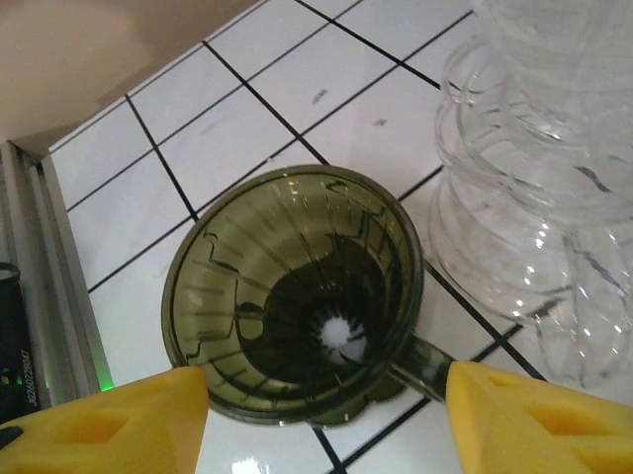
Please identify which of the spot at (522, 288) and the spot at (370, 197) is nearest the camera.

Looks like the spot at (370, 197).

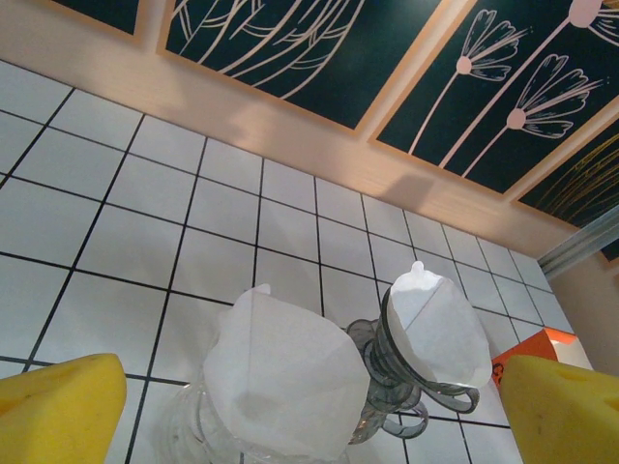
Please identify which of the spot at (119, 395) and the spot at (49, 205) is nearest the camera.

Looks like the spot at (119, 395).

